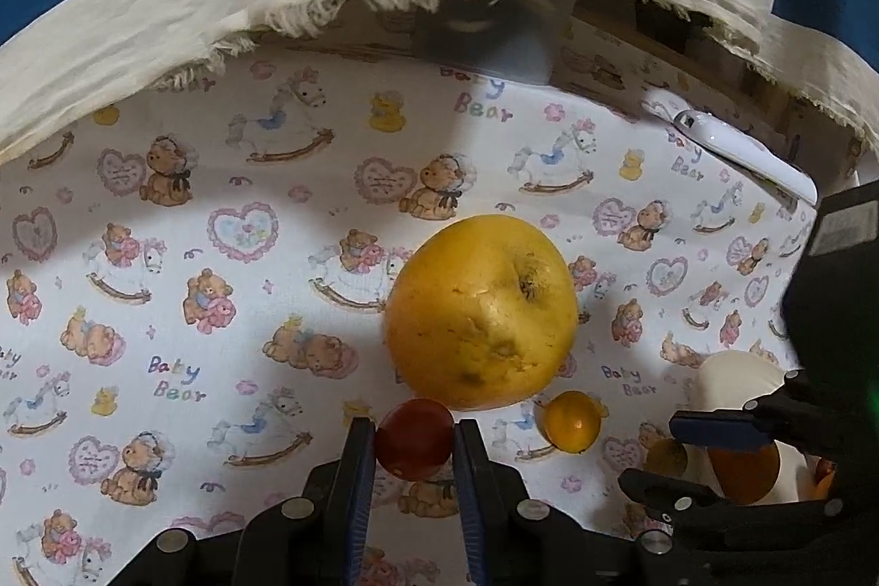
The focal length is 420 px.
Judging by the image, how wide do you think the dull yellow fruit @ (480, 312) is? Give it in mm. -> 87 millimetres
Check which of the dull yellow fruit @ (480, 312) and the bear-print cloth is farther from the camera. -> Farther: the bear-print cloth
